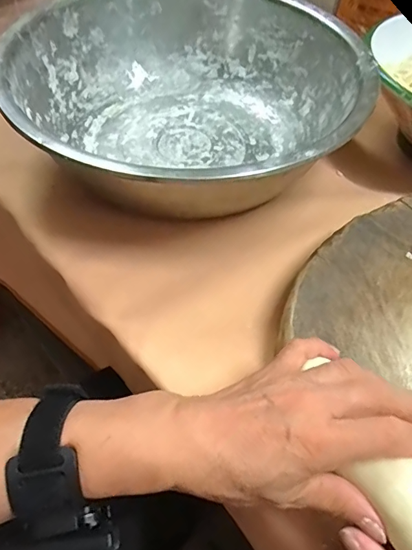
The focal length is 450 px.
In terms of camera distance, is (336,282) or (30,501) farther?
(336,282)

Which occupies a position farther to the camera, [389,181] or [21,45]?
[389,181]

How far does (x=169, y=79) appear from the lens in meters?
0.56

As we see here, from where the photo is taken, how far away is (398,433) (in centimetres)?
22.4

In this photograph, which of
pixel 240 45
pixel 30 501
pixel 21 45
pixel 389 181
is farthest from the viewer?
pixel 240 45

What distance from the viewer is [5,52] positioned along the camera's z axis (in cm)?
40.9

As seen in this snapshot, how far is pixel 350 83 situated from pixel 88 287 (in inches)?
12.34

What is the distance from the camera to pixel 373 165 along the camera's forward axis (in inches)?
19.58

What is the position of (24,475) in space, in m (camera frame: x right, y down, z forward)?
(-0.091, 0.100, 0.220)

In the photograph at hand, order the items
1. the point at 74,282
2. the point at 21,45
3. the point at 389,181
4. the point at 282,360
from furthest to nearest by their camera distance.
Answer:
1. the point at 389,181
2. the point at 21,45
3. the point at 74,282
4. the point at 282,360

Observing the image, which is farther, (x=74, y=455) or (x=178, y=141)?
(x=178, y=141)

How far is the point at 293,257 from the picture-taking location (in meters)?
0.41

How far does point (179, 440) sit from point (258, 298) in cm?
17.4

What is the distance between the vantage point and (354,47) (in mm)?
434

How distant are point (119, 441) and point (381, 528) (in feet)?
0.46

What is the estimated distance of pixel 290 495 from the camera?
226 millimetres

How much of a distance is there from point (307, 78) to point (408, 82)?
10.6cm

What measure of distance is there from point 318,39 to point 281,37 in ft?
0.17

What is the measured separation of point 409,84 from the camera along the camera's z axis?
0.45m

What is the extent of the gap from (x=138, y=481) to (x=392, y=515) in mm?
127

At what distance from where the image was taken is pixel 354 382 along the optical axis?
0.818 feet

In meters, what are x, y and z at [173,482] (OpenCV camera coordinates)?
(-0.017, 0.106, 0.228)

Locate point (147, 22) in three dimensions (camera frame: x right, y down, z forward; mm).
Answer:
(-70, -299, 533)
